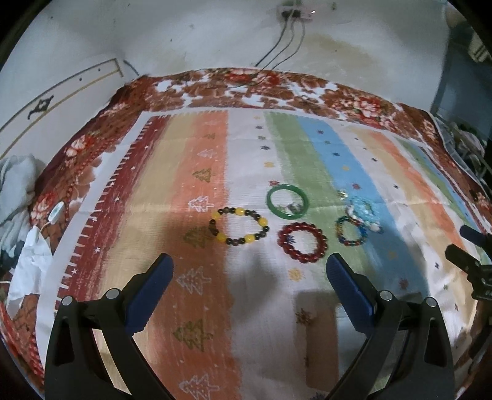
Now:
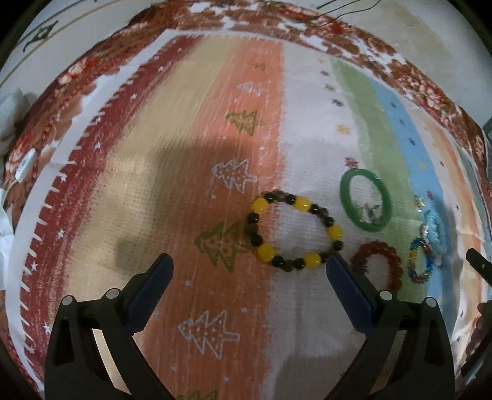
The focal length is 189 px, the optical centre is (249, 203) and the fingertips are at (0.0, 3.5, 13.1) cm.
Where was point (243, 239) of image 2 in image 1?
[208, 232]
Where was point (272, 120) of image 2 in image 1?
[220, 171]
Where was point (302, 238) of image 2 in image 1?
[242, 228]
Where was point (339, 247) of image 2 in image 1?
[267, 229]
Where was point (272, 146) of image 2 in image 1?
[221, 186]
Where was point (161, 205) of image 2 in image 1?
[163, 225]
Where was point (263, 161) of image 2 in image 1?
[216, 195]
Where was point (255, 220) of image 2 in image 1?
[214, 222]
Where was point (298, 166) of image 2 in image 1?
[237, 193]
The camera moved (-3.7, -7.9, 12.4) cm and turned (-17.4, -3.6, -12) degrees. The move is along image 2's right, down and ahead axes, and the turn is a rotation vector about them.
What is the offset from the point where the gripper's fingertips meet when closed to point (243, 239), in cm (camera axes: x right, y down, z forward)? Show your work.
Same point in image 1: (208, 232)
Lens distortion: small
With the camera's turn undone = (208, 232) rotated by (17.4, 3.6, 12) degrees = (221, 167)
Parallax in y = 167 - 239 = -72 px
Pixels from centre = 167 - 203 = -36 px
Depth = (focal length × move down - pixels from centre × move ahead) / parallax = (189 × (-7.9) - (-36) × 12.4) / (-72) = (-1493.1 - (-446.4)) / (-72) = -1046.7 / (-72) = 14.5 cm
Right of the camera = (x - centre x) × depth / focal length = (243 - 249) × 14.5 / 189 = -0.5 cm
Down from the camera = (y - centre y) × depth / focal length = (239 - 203) × 14.5 / 189 = 2.8 cm
From the fingertips = (right, down, depth) - fingertips = (-0.5, 2.8, 14.5) - (0.0, 3.5, 13.1) = (-0.5, -0.7, 1.4) cm
If I closed now, would that point be between the fingertips? maybe
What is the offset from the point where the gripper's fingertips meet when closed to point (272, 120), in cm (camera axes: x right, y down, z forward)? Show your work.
Same point in image 1: (220, 171)
Lens distortion: too large to triangulate
Estimated depth ≈ 20.7 cm
Right of the camera ≈ 2.8 cm
Down from the camera ≈ -9.7 cm
From the fingertips = (right, down, depth) - fingertips = (2.8, -9.7, 20.7) - (0.0, 3.5, 13.1) = (2.8, -13.2, 7.6) cm
If I closed now, would that point be between the fingertips? no
